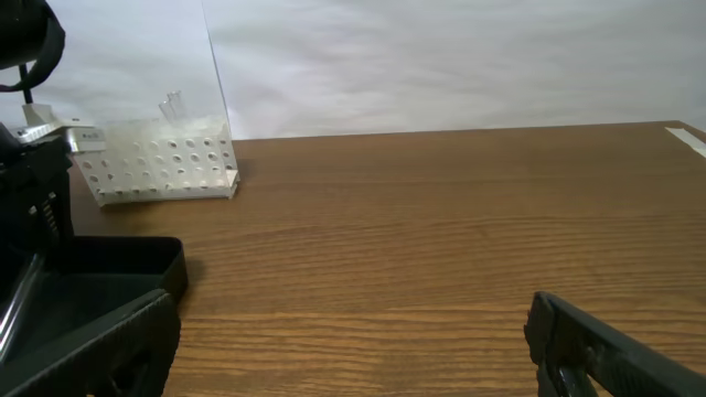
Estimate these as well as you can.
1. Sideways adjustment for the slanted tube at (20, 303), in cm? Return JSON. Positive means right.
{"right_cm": -30.0}
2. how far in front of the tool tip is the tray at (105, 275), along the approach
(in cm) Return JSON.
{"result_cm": 20.2}
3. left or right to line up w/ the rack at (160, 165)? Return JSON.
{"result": "left"}
